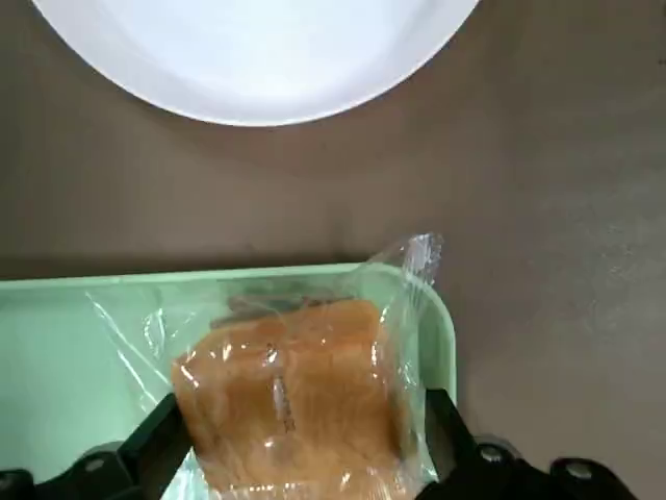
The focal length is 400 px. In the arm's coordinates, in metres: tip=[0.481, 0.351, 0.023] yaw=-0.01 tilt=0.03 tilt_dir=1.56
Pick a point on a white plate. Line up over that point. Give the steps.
White plate: pixel (221, 61)
Going straight down, the gripper lands at: (312, 393)
Offset right in the image ~ -0.036 m
Offset up in the image ~ 0.130 m
Image right, in the arm's axes = (cos(yaw), sin(yaw)) = (cos(-0.01), sin(-0.01)) = (1.000, -0.010)
Image up, in the arm's axes = (-sin(yaw), cos(yaw)) = (0.010, 1.000)
Move = offset right * image right + offset up * image up = -0.036 * (1.000, -0.010) + 0.130 * (0.010, 1.000) = (-0.035, 0.130) m
New position = tip + move = (0.481, 0.351) + (-0.035, 0.130) = (0.446, 0.481) m
Distance to move = sqrt((-0.035)**2 + 0.130**2) = 0.135 m
Lined up already (within 0.02 m)? 0.135 >= 0.02, so no
